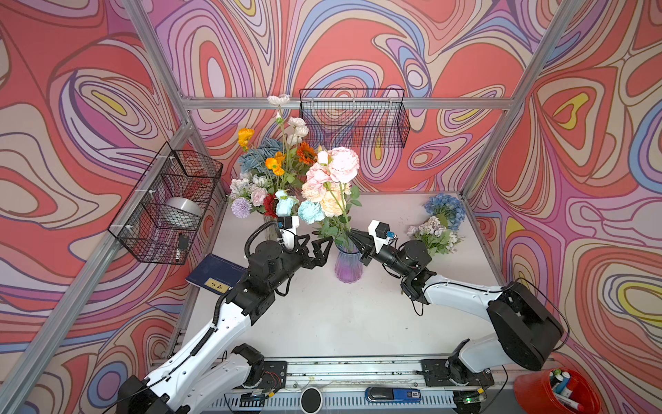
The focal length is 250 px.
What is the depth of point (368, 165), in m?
1.179
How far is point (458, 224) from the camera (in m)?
1.096
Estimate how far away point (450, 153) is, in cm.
113.2
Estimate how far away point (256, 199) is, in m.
0.791
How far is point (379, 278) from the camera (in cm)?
95.0
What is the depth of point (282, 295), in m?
0.618
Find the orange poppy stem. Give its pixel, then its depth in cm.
(274, 163), 72.3 cm
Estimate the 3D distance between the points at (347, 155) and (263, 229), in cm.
22.6
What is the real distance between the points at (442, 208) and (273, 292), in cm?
83.6
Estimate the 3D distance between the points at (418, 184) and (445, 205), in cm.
20.3
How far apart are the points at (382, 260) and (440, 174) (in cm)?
72.6
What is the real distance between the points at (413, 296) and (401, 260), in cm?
9.8
